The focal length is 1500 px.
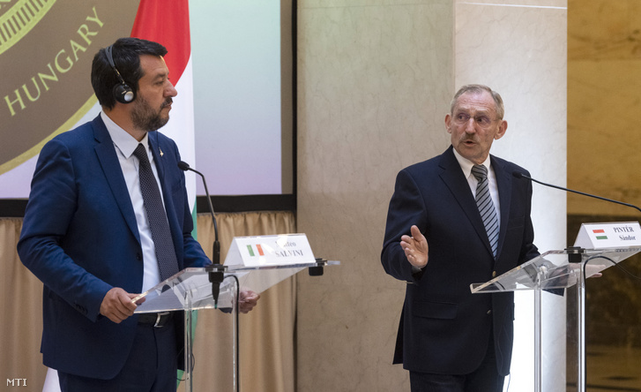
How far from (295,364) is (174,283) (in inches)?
225

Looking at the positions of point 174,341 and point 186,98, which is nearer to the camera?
point 174,341

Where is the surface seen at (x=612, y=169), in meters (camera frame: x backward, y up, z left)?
(-8.53, 0.15, -1.66)

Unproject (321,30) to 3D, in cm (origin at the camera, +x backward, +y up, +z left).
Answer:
(-910, 100, -1)

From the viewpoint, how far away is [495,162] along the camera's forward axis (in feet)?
18.5

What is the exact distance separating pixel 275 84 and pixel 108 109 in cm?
447

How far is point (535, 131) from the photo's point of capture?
8.37 metres

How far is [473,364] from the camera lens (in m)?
5.07

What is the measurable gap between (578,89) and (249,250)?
5.18m

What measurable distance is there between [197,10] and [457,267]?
12.5ft

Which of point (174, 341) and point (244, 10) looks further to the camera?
point (244, 10)

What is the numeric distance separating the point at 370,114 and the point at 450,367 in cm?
378

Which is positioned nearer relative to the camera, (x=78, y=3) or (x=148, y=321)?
(x=148, y=321)

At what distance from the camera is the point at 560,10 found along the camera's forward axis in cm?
844

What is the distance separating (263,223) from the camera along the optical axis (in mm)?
9102

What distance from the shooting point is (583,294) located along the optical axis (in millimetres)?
4559

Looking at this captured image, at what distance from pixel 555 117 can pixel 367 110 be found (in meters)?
1.08

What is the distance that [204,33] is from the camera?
28.3 ft

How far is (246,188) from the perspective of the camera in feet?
29.7

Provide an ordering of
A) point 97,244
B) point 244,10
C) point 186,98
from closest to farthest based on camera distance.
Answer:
point 97,244 → point 186,98 → point 244,10

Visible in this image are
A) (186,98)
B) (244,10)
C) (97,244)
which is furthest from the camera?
(244,10)

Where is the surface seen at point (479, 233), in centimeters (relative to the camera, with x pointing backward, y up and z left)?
(-525, -13, -55)

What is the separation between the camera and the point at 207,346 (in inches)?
154
